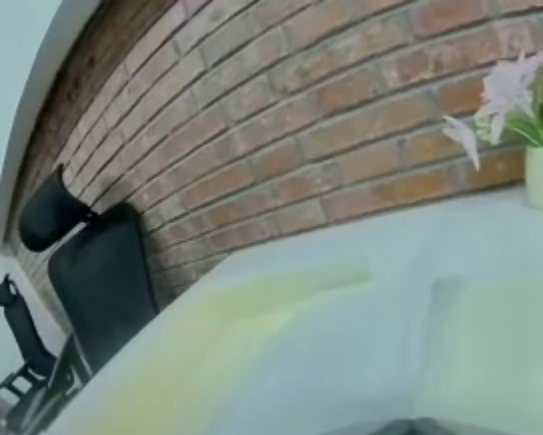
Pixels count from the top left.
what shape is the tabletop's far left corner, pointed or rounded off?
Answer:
It comes to an angled corner rather than a rounded one.
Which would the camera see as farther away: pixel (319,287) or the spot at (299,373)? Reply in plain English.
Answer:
I'd go with pixel (319,287).
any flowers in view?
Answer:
Yes, on the right side.
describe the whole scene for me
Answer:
A pale, glossy table fills the foreground, with a light-coloured vase of pale pink flowers at the right edge. Behind it is a brick wall that looks curved in the image, and a black office chair with a headrest stands at the left. Part of a dark object shows at the bottom edge.
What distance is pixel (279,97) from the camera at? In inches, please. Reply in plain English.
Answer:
Around 21.7 in.
